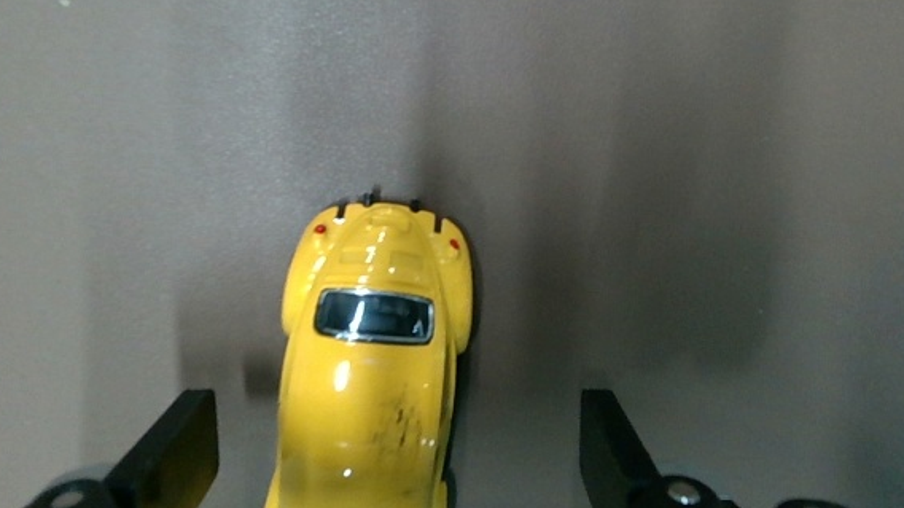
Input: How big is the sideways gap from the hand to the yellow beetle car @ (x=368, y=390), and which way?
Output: left by 0.2 inches
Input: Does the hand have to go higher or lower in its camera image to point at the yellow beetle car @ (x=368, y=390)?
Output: up
